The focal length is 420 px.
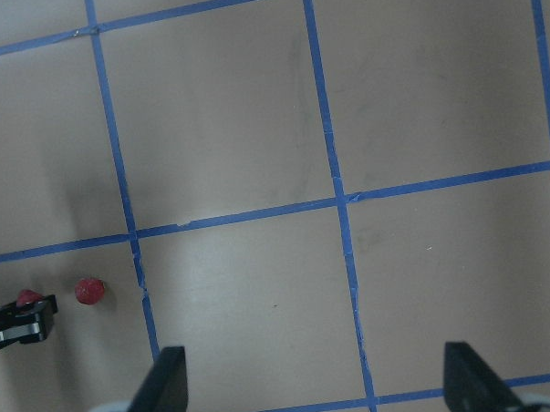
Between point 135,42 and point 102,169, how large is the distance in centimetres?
14.9

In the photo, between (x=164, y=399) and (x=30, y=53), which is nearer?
(x=164, y=399)

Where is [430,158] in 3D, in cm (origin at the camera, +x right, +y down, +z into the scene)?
(17.0, -5.2, 46.1)

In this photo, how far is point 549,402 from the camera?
470 mm

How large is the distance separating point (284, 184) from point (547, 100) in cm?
29.6

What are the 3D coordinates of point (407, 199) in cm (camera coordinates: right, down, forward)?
(14.6, -0.8, 46.7)

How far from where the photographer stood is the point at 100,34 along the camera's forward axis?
1.576 feet

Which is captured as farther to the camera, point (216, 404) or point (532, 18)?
point (216, 404)

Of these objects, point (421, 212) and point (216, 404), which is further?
point (216, 404)

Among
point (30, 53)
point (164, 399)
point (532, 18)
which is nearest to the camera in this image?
point (164, 399)

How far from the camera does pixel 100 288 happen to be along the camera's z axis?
1.610 feet

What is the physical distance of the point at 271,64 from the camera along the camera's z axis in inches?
18.38

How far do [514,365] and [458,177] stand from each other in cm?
22.1

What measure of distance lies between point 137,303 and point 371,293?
273mm

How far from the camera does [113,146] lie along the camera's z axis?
49.0 centimetres

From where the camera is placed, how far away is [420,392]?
0.48m

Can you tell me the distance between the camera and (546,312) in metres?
0.46

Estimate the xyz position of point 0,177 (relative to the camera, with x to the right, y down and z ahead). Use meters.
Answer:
(-0.326, -0.034, 0.505)

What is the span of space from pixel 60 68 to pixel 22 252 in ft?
0.73

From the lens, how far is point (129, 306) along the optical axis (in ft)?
1.65

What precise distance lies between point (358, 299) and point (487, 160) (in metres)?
0.21

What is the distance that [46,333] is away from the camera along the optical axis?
1.359 feet

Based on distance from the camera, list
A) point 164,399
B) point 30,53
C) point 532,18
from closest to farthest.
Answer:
point 164,399 → point 532,18 → point 30,53
